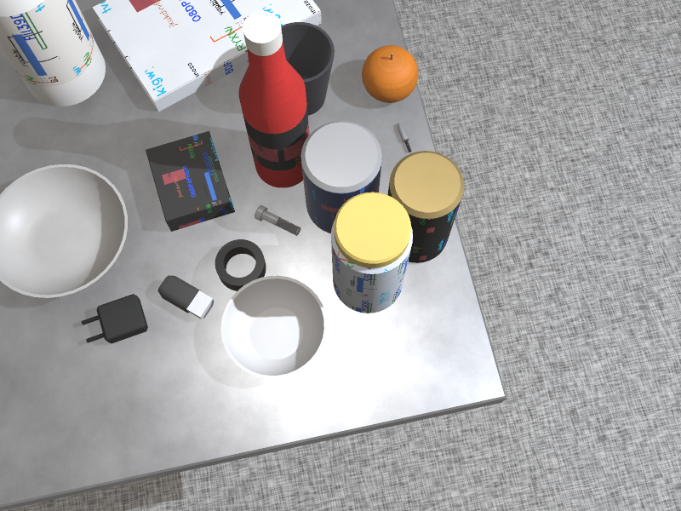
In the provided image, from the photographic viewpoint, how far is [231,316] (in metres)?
0.747

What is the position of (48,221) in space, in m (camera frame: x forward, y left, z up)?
(0.803, 0.299, 0.035)

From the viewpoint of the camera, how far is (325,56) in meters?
0.810

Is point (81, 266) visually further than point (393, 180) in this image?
Yes

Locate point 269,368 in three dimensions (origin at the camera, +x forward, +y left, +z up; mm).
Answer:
(740, 67, -107)

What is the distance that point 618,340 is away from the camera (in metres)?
1.391

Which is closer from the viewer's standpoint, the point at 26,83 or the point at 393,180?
the point at 393,180

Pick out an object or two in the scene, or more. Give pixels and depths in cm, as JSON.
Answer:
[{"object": "plug", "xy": [185, 296], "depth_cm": 75.8}, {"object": "bowl", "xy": [274, 327], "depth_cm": 76.3}]

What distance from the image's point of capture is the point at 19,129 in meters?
0.845

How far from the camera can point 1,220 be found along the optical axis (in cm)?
78.4

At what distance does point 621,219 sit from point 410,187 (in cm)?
91.6

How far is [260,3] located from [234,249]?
0.291m

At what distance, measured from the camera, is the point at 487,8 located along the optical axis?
5.381 feet

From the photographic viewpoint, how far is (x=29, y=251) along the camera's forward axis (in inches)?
31.17

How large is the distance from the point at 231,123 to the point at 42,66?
0.198m

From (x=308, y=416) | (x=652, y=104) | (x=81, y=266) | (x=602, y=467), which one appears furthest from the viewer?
(x=652, y=104)

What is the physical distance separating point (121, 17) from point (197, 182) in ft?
0.748

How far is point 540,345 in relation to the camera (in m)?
1.389
